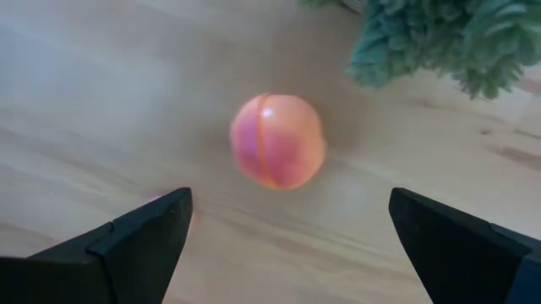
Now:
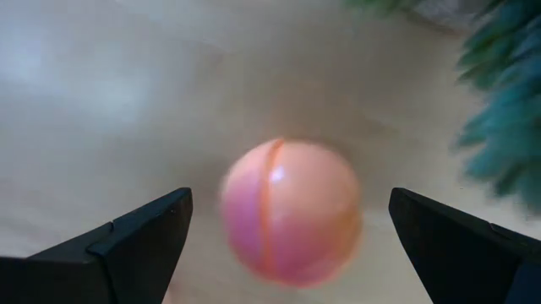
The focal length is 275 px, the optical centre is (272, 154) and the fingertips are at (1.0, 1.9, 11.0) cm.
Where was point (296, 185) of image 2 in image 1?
[279, 118]
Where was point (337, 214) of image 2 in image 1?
[307, 134]
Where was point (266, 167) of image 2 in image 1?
[259, 107]
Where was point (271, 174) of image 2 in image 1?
[263, 111]
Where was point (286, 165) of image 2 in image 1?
[272, 107]
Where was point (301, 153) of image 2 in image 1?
[282, 100]
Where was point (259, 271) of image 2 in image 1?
[258, 174]
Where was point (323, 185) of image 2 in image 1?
[298, 117]
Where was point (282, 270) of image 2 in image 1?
[272, 169]
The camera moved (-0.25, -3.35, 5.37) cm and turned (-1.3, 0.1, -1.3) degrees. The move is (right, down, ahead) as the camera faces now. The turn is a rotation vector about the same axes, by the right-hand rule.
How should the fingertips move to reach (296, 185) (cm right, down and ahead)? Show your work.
Same point in image 1: (279, 118)
Lens distortion: small
Corrected for the turn = (279, 118) rotated by (1.3, -0.1, 1.3) degrees = (279, 112)
Shift in y = 112 − 185 = -73 px
Pixels from centre = 112 − 154 = -42 px
Depth = (focal length × move down − pixels from centre × move ahead) / shift = (275 × (-3.35) − (-42) × 5.37) / (-73) = (-921.25 − (-225.54)) / (-73) = -695.71 / (-73) = 9.5 cm
Right of the camera = (x − centre x) × depth / focal length = (296 − 272) × 9.5 / 275 = 0.8 cm
Down from the camera = (y − centre y) × depth / focal length = (185 − 154) × 9.5 / 275 = 1.1 cm
Offset = (right, down, depth) − fingertips = (0.8, 1.1, 9.5) − (1.0, 1.9, 11.0) = (-0.2, -0.8, -1.5) cm
Between the fingers? maybe
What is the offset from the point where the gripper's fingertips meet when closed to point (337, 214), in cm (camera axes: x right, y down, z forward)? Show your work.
Same point in image 1: (307, 134)
Lens distortion: small
Corrected for the turn = (307, 134) rotated by (1.3, -0.1, 1.3) degrees = (307, 129)
Shift in y = 129 − 214 = -85 px
Pixels from centre = 129 − 154 = -25 px
Depth = (focal length × move down − pixels from centre × move ahead) / shift = (275 × (-3.35) − (-25) × 5.37) / (-85) = (-921.25 − (-134.25)) / (-85) = -787 / (-85) = 9.3 cm
Right of the camera = (x − centre x) × depth / focal length = (337 − 272) × 9.3 / 275 = 2.2 cm
Down from the camera = (y − centre y) × depth / focal length = (214 − 154) × 9.3 / 275 = 2.0 cm
Offset = (right, down, depth) − fingertips = (2.2, 2.0, 9.3) − (1.0, 1.9, 11.0) = (1.2, 0.1, -1.7) cm
Between the fingers? yes
